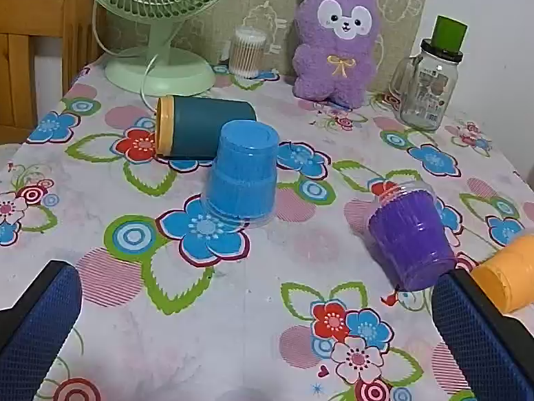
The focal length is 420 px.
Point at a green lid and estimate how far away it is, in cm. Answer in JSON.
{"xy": [449, 34], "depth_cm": 60.1}
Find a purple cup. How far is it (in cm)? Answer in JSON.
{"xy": [412, 236], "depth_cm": 34.3}
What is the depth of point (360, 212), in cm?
44.5
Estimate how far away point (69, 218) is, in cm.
35.3
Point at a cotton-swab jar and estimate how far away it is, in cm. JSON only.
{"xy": [248, 52], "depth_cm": 70.2}
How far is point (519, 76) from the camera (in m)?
0.782
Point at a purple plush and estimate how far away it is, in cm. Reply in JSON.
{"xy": [336, 38], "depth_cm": 64.7}
